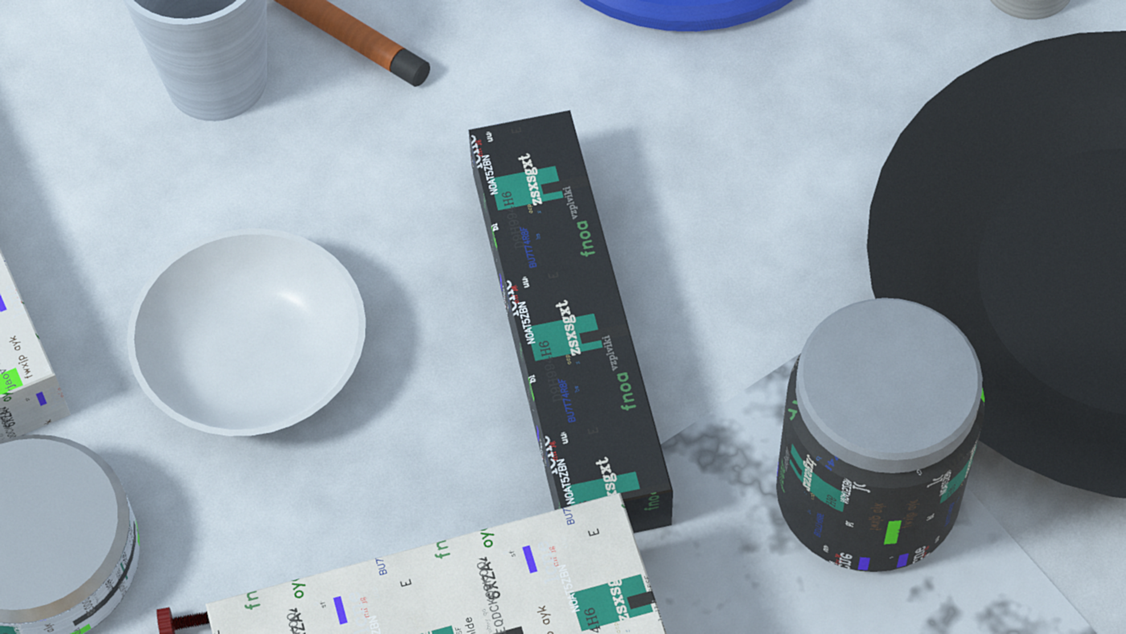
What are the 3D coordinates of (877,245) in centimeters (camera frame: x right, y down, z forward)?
(13.7, -3.1, 111.4)

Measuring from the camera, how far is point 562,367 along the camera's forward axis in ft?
3.525

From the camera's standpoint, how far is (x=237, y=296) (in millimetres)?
1129

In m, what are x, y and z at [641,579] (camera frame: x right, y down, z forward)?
(0.031, 0.102, 0.997)

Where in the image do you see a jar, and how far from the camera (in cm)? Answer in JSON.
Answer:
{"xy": [879, 434], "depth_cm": 97.7}

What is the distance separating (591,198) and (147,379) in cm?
20.7

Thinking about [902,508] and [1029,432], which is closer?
[902,508]

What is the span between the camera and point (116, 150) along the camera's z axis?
1.175 metres

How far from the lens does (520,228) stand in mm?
1109

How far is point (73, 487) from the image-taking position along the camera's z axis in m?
1.051

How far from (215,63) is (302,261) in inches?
3.84

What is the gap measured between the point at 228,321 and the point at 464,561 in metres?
0.188

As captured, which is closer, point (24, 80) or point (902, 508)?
point (902, 508)

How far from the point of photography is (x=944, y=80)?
1.186 metres

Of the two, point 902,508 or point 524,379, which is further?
point 524,379

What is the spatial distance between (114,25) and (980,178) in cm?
41.1

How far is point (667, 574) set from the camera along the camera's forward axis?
3.490ft

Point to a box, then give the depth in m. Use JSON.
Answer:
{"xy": [569, 319], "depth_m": 1.086}

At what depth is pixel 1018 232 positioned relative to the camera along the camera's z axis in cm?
114.0
